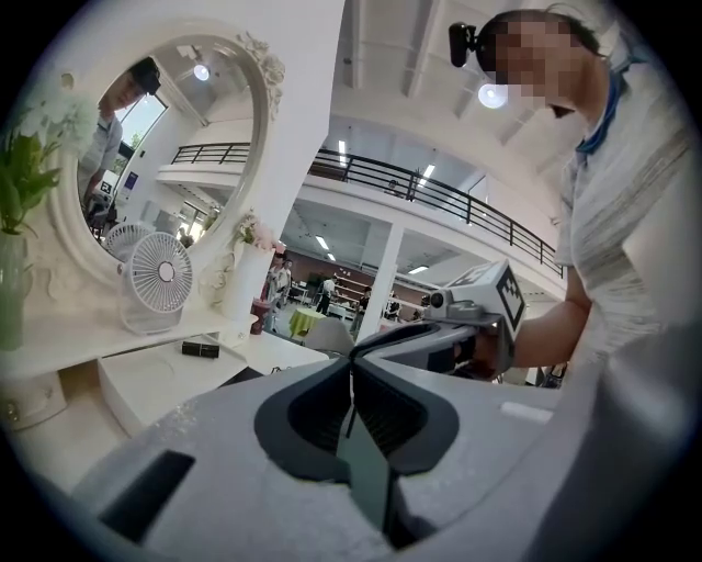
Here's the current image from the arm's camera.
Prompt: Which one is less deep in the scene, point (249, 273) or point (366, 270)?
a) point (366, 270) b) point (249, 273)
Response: b

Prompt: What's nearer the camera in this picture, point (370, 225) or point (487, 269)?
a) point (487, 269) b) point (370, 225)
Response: a

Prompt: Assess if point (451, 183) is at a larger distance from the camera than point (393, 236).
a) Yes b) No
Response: a

